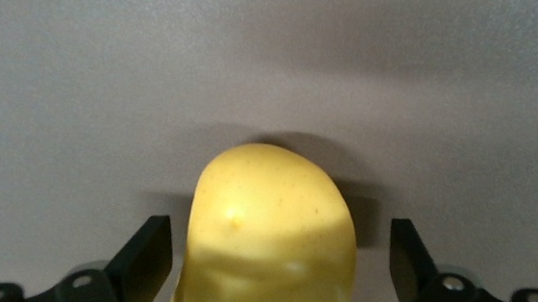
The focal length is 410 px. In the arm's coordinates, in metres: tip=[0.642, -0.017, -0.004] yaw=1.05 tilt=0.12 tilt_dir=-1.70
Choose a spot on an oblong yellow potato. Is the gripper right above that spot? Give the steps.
Oblong yellow potato: pixel (267, 274)
Spot straight below the gripper: (281, 246)
Offset right in the picture ~ 0.004 m
Offset up in the picture ~ 0.017 m, after correcting for the viewing angle (in raw pixels, the point is below the landing spot)
Picture right, in the arm's axes = (cos(yaw), sin(yaw)) = (cos(1.05), sin(1.05)) = (0.498, 0.867)
Picture up, in the arm's axes = (-sin(yaw), cos(yaw)) = (-0.867, 0.498)
Move = offset right * picture right + offset up * picture up = 0.004 * (0.498, 0.867) + 0.017 * (-0.867, 0.498) = (-0.013, 0.012) m
Goal = tip + move = (0.642, -0.017) + (-0.013, 0.012) = (0.629, -0.005) m
Distance to move = sqrt((-0.013)**2 + 0.012**2) = 0.018 m
Lined up (within 0.02 m)? 0.018 < 0.02, so yes
